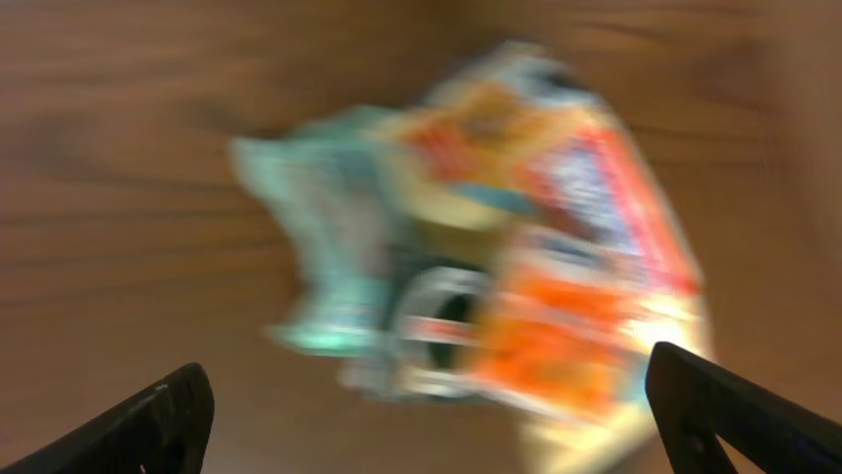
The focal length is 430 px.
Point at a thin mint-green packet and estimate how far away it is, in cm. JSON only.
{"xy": [308, 171], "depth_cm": 19.5}
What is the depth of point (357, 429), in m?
0.216
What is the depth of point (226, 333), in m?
0.212
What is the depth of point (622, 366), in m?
0.198
